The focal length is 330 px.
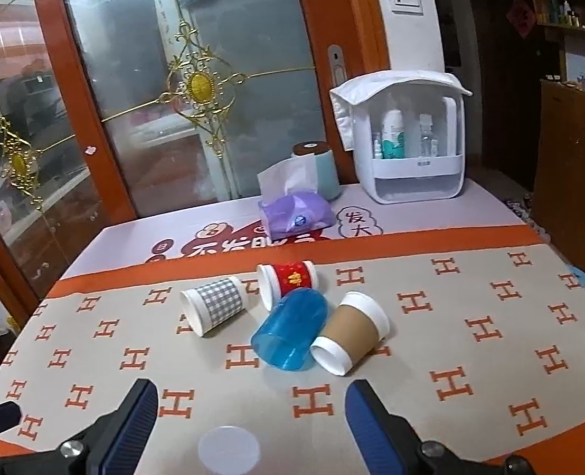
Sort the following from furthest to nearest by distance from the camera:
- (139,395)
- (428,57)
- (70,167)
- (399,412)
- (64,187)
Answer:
(64,187) > (70,167) > (428,57) > (399,412) > (139,395)

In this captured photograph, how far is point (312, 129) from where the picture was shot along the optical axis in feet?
2.78

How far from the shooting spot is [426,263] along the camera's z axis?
0.53 metres

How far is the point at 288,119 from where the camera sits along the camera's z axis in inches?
32.64

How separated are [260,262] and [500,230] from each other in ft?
1.69

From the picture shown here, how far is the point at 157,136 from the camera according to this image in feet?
2.68

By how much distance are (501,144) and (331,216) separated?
9.961ft

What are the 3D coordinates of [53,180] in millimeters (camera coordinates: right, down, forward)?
(-813, -243, 892)

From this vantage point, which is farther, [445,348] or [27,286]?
[27,286]

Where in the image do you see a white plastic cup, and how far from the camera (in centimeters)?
(238,465), 19.8 centimeters

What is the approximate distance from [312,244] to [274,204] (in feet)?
0.36

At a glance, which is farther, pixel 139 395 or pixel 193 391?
pixel 193 391

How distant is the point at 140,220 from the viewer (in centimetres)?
88.4

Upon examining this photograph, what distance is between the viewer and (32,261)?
46.23 inches

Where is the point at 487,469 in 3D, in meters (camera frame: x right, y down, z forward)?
(0.060, 0.062, 0.063)

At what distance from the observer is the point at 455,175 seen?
0.70m

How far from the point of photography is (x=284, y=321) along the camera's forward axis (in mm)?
374

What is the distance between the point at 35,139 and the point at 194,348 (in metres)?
0.96
